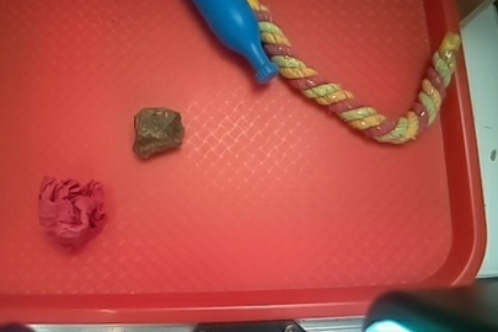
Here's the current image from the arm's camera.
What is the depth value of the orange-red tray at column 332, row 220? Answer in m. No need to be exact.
0.29
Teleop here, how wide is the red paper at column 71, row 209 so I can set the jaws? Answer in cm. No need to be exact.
4
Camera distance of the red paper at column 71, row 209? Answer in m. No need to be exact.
0.26
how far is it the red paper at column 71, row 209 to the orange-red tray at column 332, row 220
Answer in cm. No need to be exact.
18
